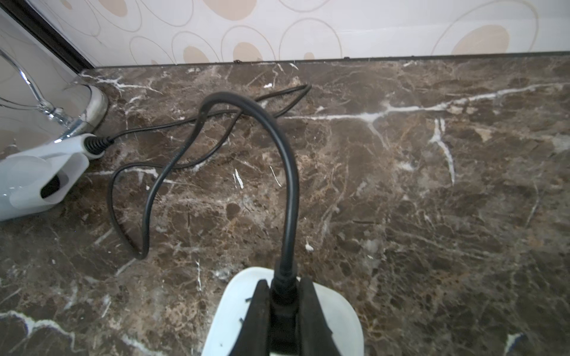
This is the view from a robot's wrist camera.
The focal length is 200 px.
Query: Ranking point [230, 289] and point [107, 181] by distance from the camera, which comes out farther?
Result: Point [107, 181]
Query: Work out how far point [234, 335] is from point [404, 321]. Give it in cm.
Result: ~11.7cm
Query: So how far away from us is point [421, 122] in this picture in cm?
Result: ~21.0cm
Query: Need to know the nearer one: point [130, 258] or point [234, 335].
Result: Point [234, 335]
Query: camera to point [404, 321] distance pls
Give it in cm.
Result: ~14.0cm
